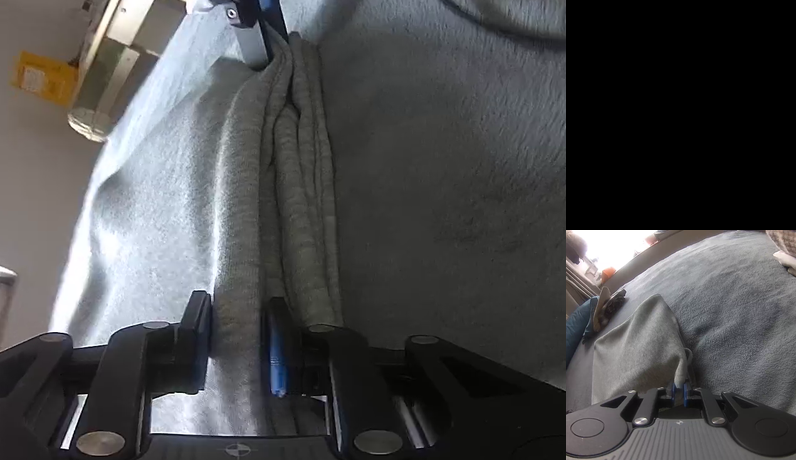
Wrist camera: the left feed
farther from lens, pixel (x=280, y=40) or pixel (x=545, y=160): pixel (x=280, y=40)
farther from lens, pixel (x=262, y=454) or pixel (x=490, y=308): pixel (x=490, y=308)
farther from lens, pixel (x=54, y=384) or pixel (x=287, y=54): pixel (x=287, y=54)
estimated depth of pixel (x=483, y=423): 2.6 inches
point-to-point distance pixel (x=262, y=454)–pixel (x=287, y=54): 8.5 inches
